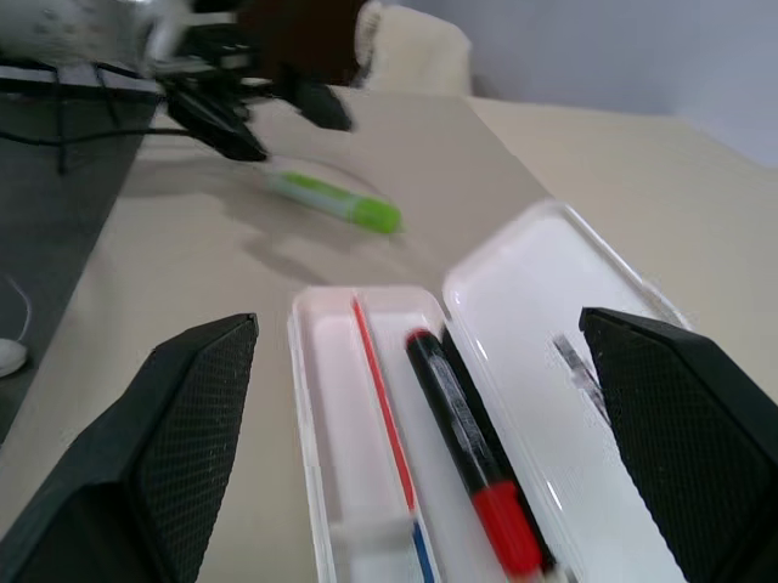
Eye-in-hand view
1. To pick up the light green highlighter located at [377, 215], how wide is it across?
Roughly 24 mm
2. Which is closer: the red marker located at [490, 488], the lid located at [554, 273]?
The red marker
